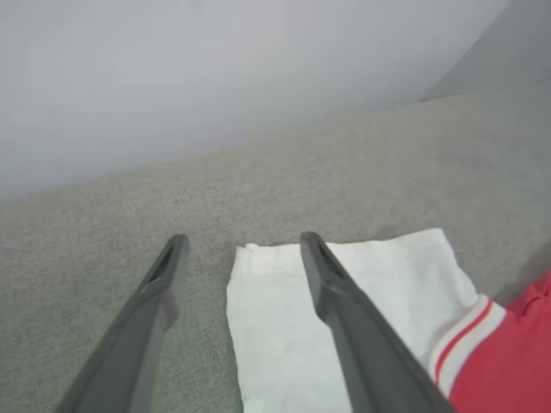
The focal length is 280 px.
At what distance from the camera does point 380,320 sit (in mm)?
70

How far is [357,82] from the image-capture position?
0.41m

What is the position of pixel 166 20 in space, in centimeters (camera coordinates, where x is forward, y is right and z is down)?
(22.7, -9.3, -16.1)

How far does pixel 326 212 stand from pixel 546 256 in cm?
21.7

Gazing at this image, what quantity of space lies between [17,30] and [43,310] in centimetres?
20.8

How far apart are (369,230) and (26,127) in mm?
343

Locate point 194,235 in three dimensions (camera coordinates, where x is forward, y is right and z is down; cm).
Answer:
(20.3, -5.9, 2.1)

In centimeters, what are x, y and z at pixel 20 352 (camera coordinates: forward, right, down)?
(14.3, -14.3, 8.3)

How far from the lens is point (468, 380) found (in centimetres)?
19.8

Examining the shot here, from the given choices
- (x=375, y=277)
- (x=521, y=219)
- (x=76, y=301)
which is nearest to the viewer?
(x=76, y=301)

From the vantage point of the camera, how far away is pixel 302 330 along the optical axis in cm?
18.7

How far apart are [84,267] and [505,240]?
1.150 ft

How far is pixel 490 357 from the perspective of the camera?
0.21m

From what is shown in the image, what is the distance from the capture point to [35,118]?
0.25m

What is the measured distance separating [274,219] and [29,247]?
0.569 ft

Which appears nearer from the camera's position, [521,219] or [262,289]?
[262,289]

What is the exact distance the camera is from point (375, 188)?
0.885 ft

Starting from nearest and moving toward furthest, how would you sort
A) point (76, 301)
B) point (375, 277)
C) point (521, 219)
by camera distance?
point (76, 301) < point (375, 277) < point (521, 219)

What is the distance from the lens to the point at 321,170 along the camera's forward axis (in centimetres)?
26.4

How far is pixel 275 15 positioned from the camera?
0.27m

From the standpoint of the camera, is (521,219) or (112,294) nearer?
(112,294)

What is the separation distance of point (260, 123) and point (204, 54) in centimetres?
14.1

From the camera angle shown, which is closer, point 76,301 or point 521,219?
point 76,301
